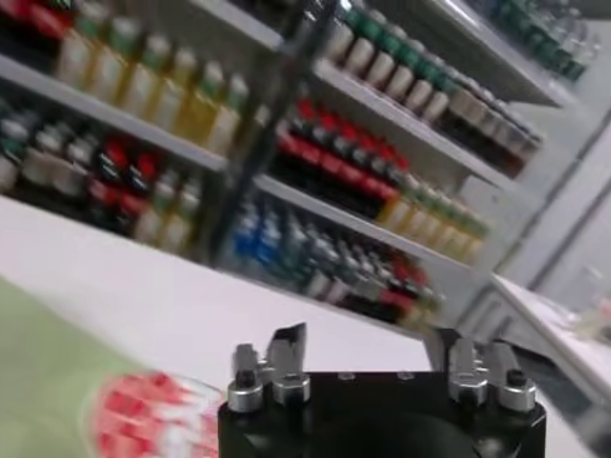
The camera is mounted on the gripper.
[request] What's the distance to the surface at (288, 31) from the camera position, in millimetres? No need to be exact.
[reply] Approx. 1057 mm.
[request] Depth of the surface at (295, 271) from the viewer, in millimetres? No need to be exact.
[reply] Approx. 1360 mm.
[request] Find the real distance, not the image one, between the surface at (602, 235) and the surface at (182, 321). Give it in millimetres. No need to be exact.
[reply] Approx. 2807 mm.
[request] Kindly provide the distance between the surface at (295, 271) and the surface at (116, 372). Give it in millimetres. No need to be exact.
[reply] Approx. 1074 mm.
